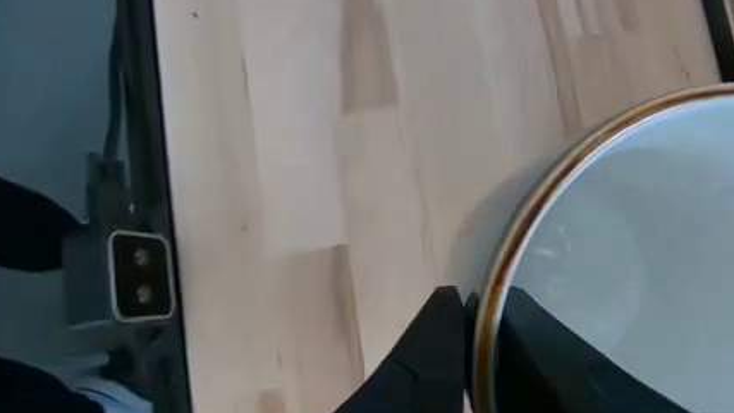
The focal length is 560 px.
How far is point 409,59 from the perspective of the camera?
0.305m

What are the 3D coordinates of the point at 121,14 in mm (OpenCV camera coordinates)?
(-142, -112, 344)

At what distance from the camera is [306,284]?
0.978 feet

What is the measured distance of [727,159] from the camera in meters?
0.111

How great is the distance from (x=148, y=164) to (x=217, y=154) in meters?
0.039

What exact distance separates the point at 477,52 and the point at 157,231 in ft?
0.649

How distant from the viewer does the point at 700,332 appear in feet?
0.407

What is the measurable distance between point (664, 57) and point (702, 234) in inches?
7.64

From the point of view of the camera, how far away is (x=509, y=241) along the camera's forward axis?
0.094 m

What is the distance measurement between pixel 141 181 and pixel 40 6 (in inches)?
34.10

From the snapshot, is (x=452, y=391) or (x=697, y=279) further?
(x=697, y=279)

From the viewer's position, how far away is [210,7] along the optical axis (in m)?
0.333

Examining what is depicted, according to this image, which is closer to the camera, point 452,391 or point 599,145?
point 452,391

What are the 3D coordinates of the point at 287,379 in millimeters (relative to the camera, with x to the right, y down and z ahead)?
(-40, 89, 292)

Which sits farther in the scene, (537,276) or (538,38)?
(538,38)

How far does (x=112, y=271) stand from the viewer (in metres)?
0.263

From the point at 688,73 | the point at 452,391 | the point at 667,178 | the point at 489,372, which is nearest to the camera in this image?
the point at 452,391

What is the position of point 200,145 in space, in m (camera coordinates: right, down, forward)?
(-0.091, -0.034, 0.322)

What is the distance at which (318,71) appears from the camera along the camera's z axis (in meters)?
0.314

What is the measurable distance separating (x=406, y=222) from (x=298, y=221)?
58 millimetres

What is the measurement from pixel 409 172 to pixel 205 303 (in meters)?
0.129

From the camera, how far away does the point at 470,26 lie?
0.301 meters

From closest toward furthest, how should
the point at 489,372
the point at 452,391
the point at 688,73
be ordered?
the point at 452,391 < the point at 489,372 < the point at 688,73
